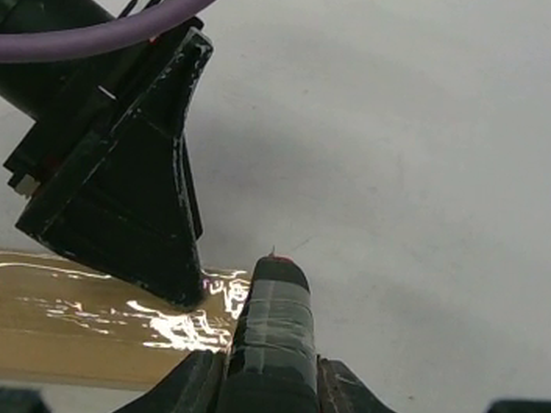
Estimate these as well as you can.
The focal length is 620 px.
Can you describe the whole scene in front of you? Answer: Two dark gripper parts, one of them wrapped in clear-looking tape, are seen against a plain pale grey surface. A shiny brown strip that looks like packing tape lies on the left, and a thick purple cable crosses the upper left corner.
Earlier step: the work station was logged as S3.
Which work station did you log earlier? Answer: The work station I logged earlier was S3.
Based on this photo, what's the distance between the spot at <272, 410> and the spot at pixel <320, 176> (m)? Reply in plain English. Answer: 0.291 metres
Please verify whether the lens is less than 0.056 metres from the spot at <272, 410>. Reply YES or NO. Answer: NO
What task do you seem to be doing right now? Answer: No particular task is clear, as I can't see anything being held or an obvious object to pick up.
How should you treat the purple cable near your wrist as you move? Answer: Avoid snagging or pulling it.
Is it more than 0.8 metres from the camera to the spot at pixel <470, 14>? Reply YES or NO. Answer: NO
